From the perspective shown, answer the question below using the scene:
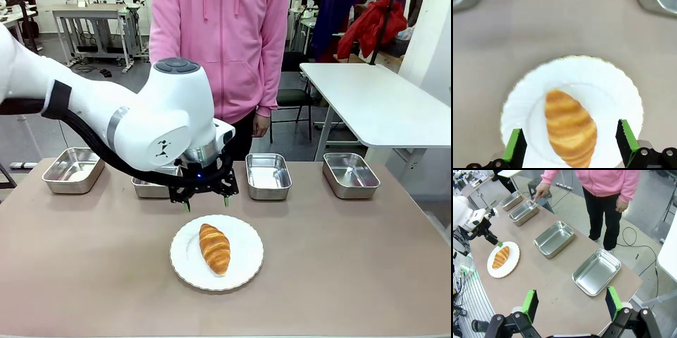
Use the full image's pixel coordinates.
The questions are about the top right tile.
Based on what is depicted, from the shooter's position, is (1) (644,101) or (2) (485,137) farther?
(1) (644,101)

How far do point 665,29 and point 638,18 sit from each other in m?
0.060

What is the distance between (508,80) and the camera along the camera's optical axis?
0.223 m

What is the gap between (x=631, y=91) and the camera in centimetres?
23.6

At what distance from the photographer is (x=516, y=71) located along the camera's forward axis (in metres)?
0.221

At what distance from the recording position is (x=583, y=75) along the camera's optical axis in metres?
0.223

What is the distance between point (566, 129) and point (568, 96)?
0.145 ft

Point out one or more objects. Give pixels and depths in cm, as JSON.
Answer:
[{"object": "bread", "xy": [571, 128], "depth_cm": 20.6}]

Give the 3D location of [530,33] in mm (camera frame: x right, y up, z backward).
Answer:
(-46, 68, -211)

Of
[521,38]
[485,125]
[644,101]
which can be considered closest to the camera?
[521,38]

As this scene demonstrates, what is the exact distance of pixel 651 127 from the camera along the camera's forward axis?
0.277 m

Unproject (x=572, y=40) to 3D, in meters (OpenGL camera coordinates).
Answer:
(0.011, 0.060, -0.221)

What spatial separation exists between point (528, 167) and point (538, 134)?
0.230 feet

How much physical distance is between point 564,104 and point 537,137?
2.94 inches

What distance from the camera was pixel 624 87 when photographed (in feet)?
0.766

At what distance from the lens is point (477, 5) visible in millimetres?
190

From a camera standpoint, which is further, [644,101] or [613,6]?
[644,101]

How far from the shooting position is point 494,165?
0.088 meters
